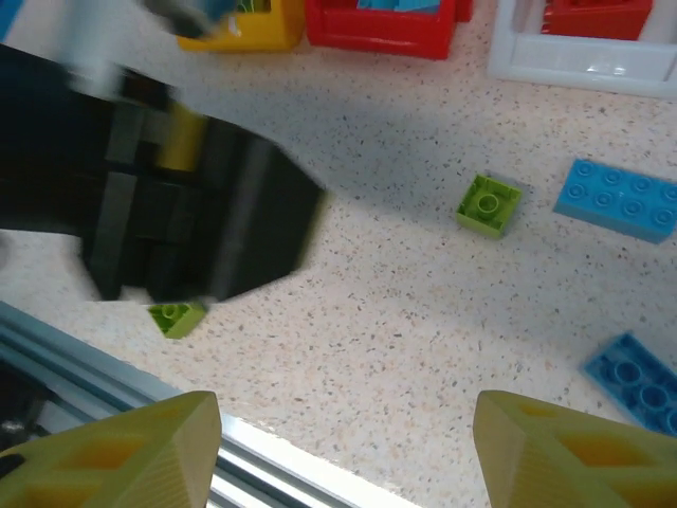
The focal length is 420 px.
- For a viewer looking at a mirror reflection of this photo, which item sits on the right-hand side, the blue brick located at (624, 201) or the green lego located at (488, 206)?
- the green lego
- If you slide a sheet of paper down over the printed photo from its top edge, which of the red lego located at (574, 18) or the blue brick located at (624, 201) gets hidden first?
- the red lego
- From the camera's view, which way should the blue brick located at (624, 201) not be slid if it is meant to get closer to the green lego located at (488, 206) sideways: right or left?
- right
